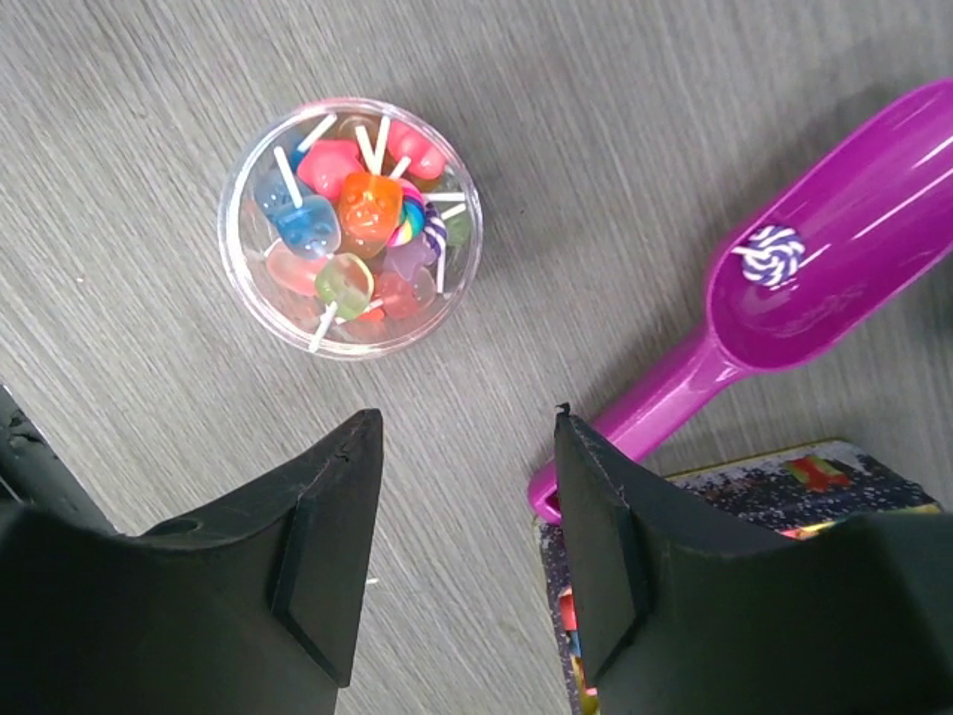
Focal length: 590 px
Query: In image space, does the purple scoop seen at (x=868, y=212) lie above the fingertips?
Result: yes
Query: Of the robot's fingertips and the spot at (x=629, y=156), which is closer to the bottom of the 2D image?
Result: the robot's fingertips
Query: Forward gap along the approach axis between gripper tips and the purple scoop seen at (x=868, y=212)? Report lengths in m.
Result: 0.102
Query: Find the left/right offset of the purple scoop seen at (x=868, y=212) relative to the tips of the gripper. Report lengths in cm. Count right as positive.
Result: 15.1
